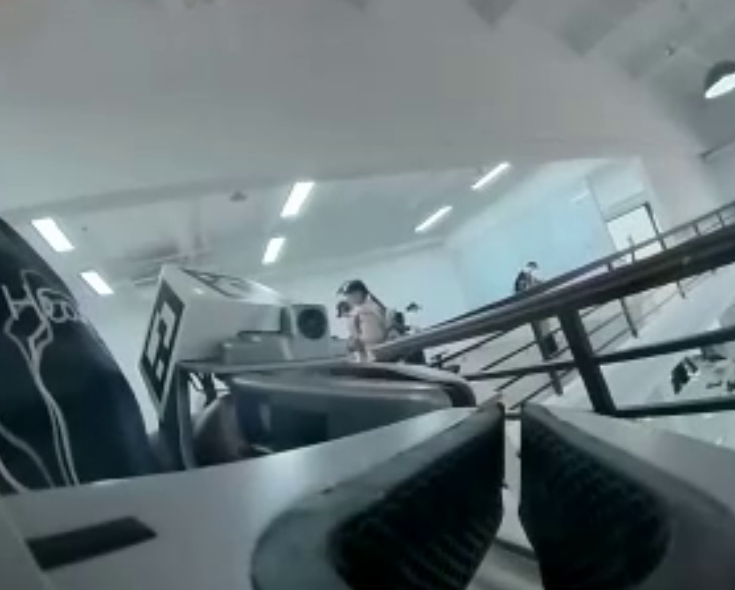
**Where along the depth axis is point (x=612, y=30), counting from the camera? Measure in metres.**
3.444

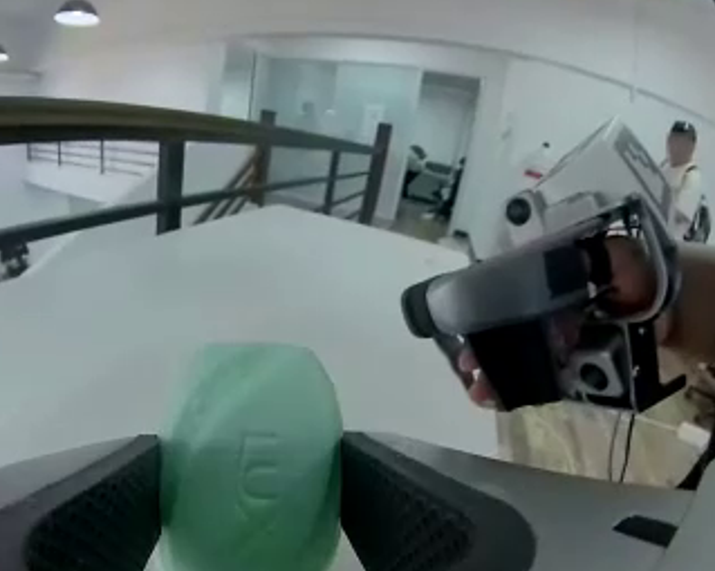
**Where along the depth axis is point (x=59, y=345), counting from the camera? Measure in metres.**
0.254

